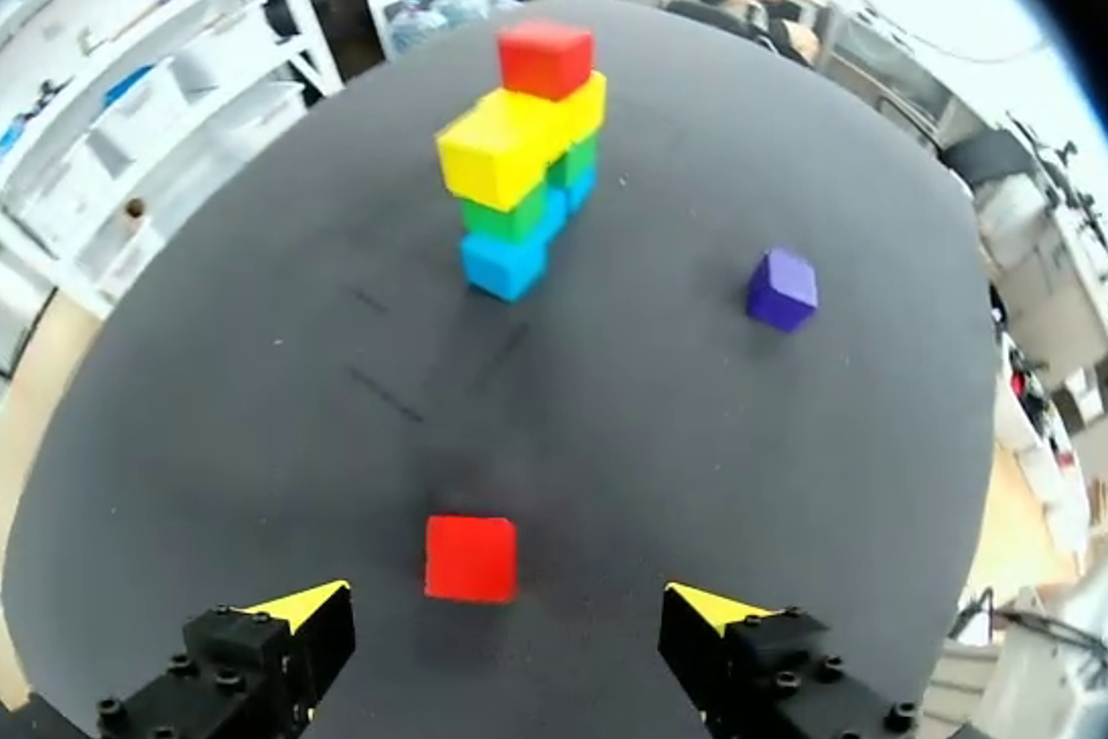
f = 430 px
<question>Before the grasp: does the loose red cube fit within a 0.64 inches grip aperture? Answer yes or no.</question>
<answer>No.</answer>
<question>Give me the range from the camera to the counter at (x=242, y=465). In inches, please. No need to be exact. Number only.</question>
<answer>8</answer>
<question>how far the counter from the loose red cube at (x=471, y=557)
In inches, please. No need to be exact. Number only.</question>
<answer>6</answer>
